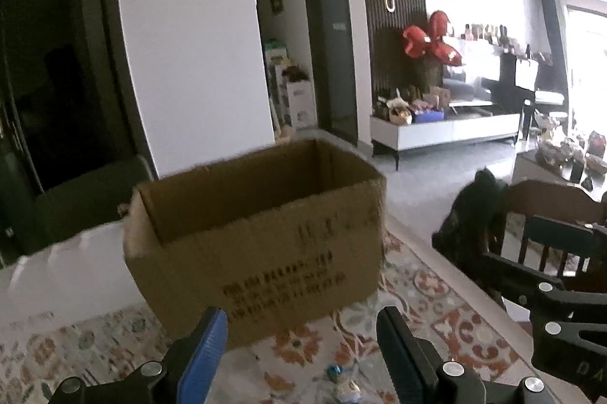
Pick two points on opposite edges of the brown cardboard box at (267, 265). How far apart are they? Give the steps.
Actual span ≈ 20.4 cm
Opposite edges: (238, 157), (285, 331)
Span in pixels = √((285 - 238)² + (331 - 157)²) = 180 px
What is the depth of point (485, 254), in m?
0.135
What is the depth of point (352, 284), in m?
0.308
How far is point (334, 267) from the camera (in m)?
0.280
